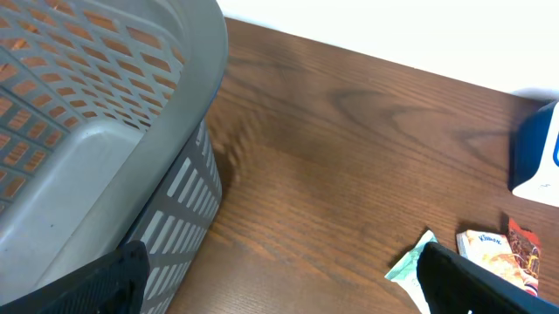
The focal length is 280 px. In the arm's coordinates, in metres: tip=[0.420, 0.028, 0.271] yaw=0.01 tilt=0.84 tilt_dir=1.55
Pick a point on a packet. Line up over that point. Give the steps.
Packet: at (403, 274)
Spot straight below the gripper: (273, 267)
Gap right in the picture ≈ 0.155 m
Gap up in the picture ≈ -0.007 m
Picture right, in the arm's axes = (cos(yaw), sin(yaw)) = (cos(0.01), sin(0.01)) = (1.000, 0.010)
Picture up, in the arm's axes = (-sin(yaw), cos(yaw)) = (-0.010, 1.000)
Move = gap right × picture right + gap up × picture up = 0.155 × (1.000, 0.010) + (-0.007) × (-0.010, 1.000) = (0.155, -0.005) m
Goal = tip + move = (0.420, 0.028) + (0.155, -0.005) = (0.575, 0.023) m
Distance to move = √(0.155² + (-0.005)²) = 0.155 m
Lined up before moving (within 0.02 m)? 0.155 ≥ 0.02, so no
